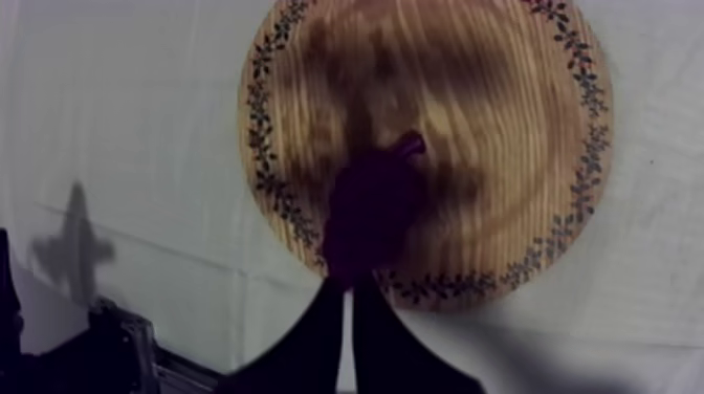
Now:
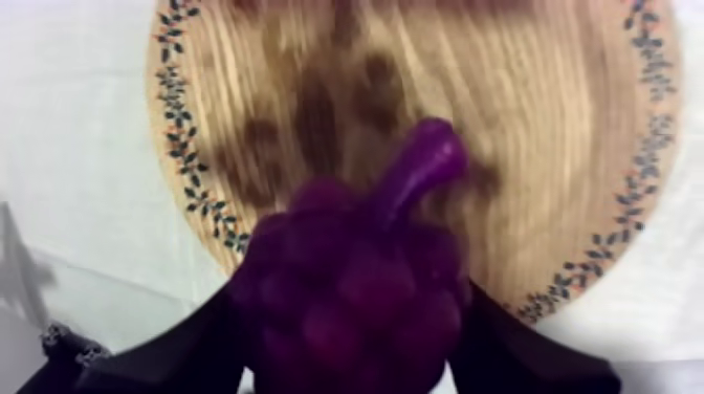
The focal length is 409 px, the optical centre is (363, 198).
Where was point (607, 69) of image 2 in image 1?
[556, 96]
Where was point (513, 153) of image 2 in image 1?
[492, 154]
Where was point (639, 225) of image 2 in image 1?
[590, 209]
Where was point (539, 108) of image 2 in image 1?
[509, 123]
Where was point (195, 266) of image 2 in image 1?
[251, 239]
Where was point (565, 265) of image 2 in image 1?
[535, 240]
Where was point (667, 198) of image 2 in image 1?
[610, 190]
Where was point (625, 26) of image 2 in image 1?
[568, 66]
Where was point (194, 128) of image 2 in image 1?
[271, 127]
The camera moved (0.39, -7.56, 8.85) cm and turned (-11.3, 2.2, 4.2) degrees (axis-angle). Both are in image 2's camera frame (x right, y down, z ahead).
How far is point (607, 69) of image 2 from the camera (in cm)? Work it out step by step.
Match in image 1: (556, 96)
Lens distortion: too large to triangulate
Depth by eye ≈ 17.5 cm
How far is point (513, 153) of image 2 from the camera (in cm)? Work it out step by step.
Match in image 1: (492, 154)
Lens distortion: too large to triangulate
Depth by eye ≈ 20.4 cm
